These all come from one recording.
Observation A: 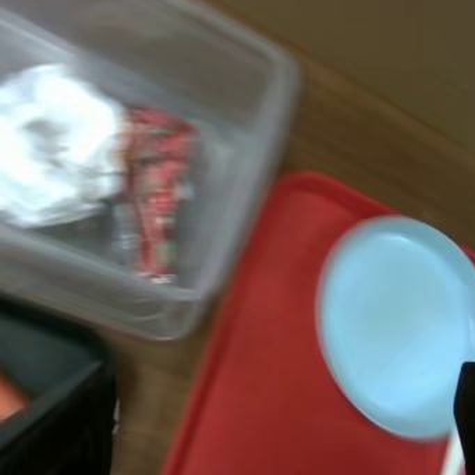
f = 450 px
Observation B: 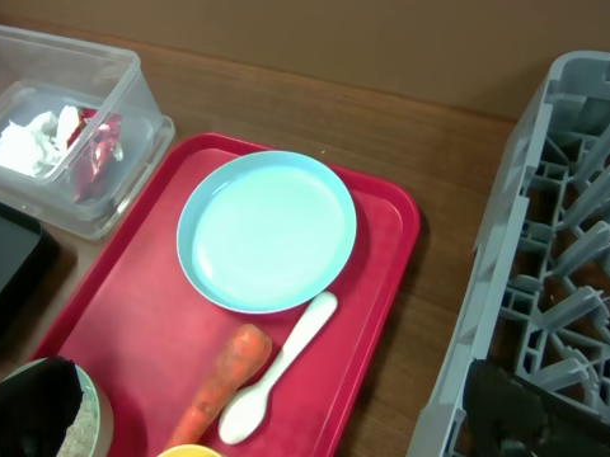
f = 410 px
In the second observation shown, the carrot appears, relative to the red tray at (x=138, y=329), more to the right.
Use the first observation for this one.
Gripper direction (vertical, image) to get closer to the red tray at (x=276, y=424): down.
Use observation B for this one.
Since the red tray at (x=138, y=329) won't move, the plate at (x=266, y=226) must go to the left in the image to meet it.
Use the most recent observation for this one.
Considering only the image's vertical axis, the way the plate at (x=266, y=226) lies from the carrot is up.
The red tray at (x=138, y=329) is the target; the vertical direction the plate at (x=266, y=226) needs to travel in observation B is down.
